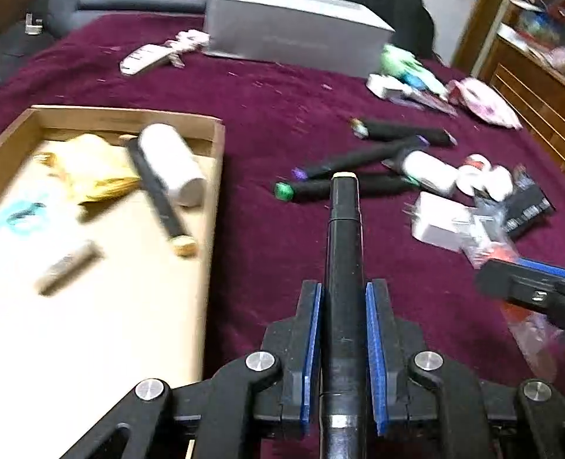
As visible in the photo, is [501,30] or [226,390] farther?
[501,30]

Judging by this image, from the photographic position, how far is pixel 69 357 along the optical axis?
0.175 metres

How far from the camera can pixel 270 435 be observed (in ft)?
0.233

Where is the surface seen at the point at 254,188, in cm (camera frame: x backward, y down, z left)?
(-31.3, -3.5, 2.5)

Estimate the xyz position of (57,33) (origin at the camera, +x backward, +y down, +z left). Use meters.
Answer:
(-1.117, -0.768, 0.978)

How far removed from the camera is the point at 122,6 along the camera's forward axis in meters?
1.169

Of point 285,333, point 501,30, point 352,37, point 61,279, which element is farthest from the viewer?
point 501,30

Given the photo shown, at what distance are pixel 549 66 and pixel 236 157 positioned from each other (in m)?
1.249

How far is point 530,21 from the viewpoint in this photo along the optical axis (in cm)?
92.8

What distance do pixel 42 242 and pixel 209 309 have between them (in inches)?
5.11

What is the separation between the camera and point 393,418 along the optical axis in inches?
2.54

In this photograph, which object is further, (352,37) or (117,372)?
(352,37)

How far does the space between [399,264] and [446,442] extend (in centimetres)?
23.5

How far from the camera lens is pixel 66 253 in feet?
0.685

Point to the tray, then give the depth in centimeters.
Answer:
[215,179], 26.2 centimeters

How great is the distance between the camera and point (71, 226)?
0.780 ft

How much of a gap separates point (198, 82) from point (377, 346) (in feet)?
1.431

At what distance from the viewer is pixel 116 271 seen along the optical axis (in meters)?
0.223

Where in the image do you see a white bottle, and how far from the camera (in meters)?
(173,163), 0.268 meters
